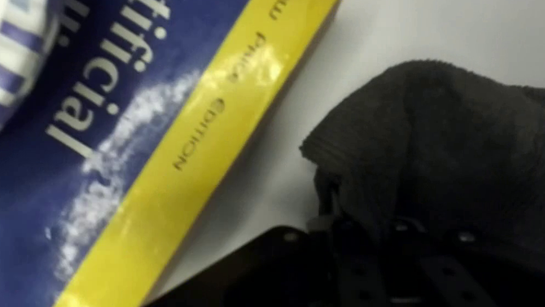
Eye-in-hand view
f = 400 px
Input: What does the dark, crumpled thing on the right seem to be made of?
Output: Soft fabric
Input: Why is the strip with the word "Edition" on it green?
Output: It's actually yellow, not green.
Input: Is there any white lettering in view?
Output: Yes, on the blue area.
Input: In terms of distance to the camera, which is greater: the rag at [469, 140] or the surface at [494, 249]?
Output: rag at [469, 140]
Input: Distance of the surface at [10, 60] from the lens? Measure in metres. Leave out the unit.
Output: 0.098
